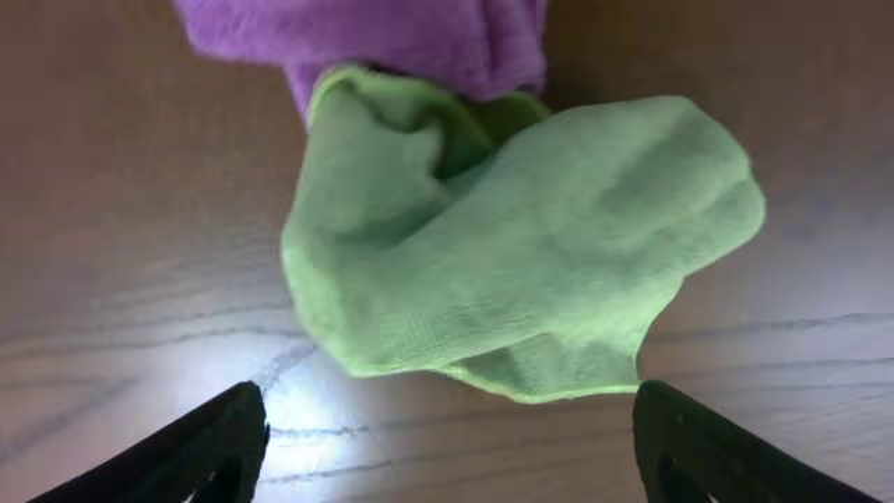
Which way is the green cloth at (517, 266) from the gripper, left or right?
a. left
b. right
b
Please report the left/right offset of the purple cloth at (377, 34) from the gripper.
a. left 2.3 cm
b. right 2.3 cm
a
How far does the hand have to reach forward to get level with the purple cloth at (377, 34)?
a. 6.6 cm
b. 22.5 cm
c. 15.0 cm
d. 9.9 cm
d
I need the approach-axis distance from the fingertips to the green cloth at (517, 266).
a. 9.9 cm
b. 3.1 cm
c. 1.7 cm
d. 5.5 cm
d
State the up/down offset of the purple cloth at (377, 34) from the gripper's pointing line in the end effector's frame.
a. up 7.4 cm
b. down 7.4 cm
a
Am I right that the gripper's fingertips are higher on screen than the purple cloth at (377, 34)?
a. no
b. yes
a
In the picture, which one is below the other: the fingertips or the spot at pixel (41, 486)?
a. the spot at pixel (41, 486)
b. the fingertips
a
